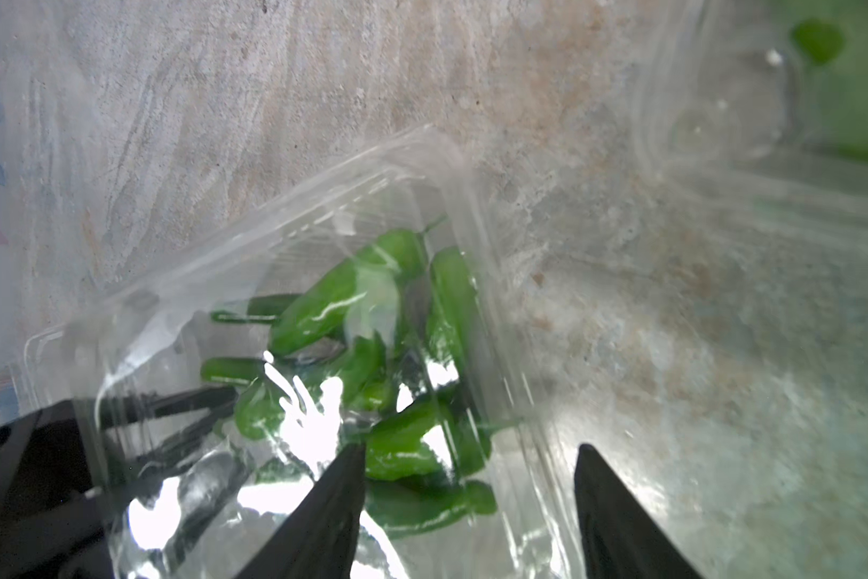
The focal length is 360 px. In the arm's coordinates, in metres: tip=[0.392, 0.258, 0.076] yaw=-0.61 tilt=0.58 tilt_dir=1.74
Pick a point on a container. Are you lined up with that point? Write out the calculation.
Container: pixel (822, 103)
Spot straight below the gripper: (543, 379)
Gap right in the image ≈ 0.084 m
Gap up in the image ≈ 0.093 m
Image right, in the arm's axes = (cos(yaw), sin(yaw)) = (cos(-0.61), sin(-0.61)) = (0.820, -0.573)
Image up, in the arm's axes = (-sin(yaw), cos(yaw)) = (0.573, 0.820)
Move = gap right × image right + gap up × image up = 0.084 × (0.820, -0.573) + 0.093 × (0.573, 0.820) = (0.122, 0.028) m
Target = tip + move = (0.392, 0.258) + (0.122, 0.028) = (0.514, 0.286) m
Length of the move = √(0.122² + 0.028²) = 0.125 m
Lined up (within 0.02 m)? 0.125 ≥ 0.02, so no
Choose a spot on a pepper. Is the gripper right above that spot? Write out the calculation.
Pepper: pixel (402, 517)
Spot straight below the gripper: (543, 379)
Gap right in the image ≈ -0.045 m
Gap up in the image ≈ -0.046 m
Image right, in the arm's axes = (cos(yaw), sin(yaw)) = (cos(-0.61), sin(-0.61)) = (0.820, -0.573)
Image up, in the arm's axes = (-sin(yaw), cos(yaw)) = (0.573, 0.820)
Move = gap right × image right + gap up × image up = -0.045 × (0.820, -0.573) + (-0.046) × (0.573, 0.820) = (-0.063, -0.012) m
Target = tip + move = (0.392, 0.258) + (-0.063, -0.012) = (0.329, 0.246) m
Length of the move = √((-0.063)² + (-0.012)²) = 0.064 m
Lined up (within 0.02 m)? 0.064 ≥ 0.02, so no
